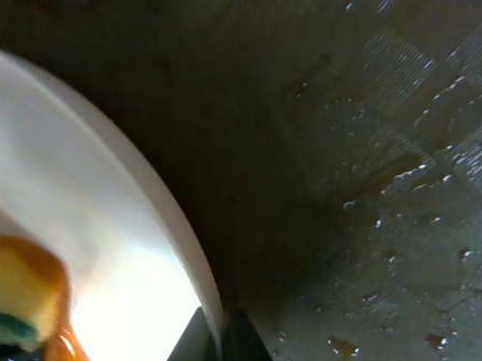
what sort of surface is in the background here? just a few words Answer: a dark, wet surface with droplets
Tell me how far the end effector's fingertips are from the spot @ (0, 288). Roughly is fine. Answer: That's about 79 millimetres.
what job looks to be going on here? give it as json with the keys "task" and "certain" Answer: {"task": "possibly handling or washing a dish", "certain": false}
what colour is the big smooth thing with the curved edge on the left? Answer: it's white.
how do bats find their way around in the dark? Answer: most bats make high-pitched calls and listen for the echoes.
